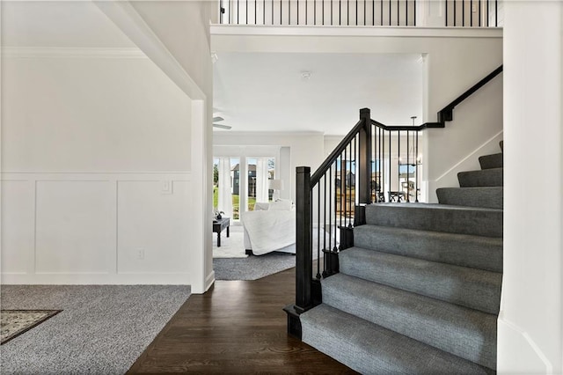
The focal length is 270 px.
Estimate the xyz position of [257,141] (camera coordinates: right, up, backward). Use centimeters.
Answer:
(-71, 135, -789)

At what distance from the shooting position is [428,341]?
61.5 inches

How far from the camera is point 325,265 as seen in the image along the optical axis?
2355mm

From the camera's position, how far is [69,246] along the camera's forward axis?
3.16 m

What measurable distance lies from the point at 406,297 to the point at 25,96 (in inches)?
175

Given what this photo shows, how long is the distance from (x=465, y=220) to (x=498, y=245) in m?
0.36

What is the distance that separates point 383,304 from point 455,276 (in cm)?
47

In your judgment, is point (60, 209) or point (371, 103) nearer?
point (60, 209)

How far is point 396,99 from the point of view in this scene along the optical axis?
15.9 feet

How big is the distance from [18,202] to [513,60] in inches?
177

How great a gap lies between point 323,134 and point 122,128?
18.4 ft

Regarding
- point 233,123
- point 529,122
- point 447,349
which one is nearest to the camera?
point 529,122

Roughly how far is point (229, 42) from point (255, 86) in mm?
1046

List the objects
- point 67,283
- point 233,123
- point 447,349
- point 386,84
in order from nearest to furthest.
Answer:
point 447,349 → point 67,283 → point 386,84 → point 233,123

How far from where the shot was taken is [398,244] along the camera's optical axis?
2197mm

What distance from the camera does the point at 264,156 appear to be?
8.41 m

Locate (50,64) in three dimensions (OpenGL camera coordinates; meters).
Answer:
(-2.70, 1.43, -3.15)

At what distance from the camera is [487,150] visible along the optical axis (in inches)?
128

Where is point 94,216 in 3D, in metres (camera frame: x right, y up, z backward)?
(-2.21, -0.34, -3.19)

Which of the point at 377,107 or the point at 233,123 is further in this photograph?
the point at 233,123

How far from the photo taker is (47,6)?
8.02 ft

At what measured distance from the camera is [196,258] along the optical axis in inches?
116

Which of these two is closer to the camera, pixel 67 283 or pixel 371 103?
pixel 67 283
